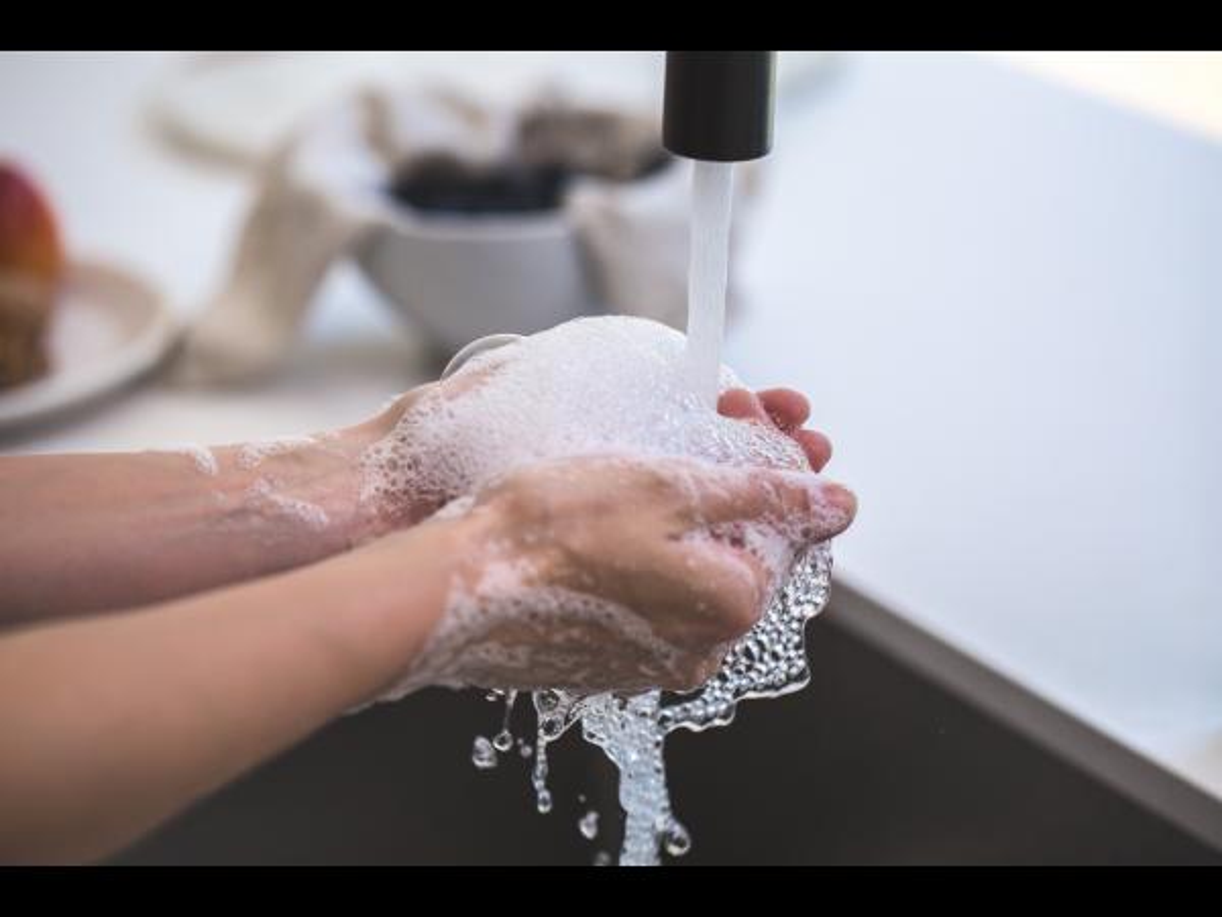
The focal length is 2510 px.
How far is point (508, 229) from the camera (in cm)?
112.8
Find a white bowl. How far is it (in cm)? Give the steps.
Pixel: (483, 270)
Opposite edges: (365, 274), (679, 164)
Size in pixels = sqrt((679 - 365)**2 + (274 - 164)**2) = 333 px
Physical size ~ 15.0 cm
Distance from the camera = focal length * physical size / size in pixels = 2510 * 15.0 / 333 = 113.1 cm
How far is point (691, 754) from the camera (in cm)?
106.8
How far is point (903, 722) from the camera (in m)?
1.009
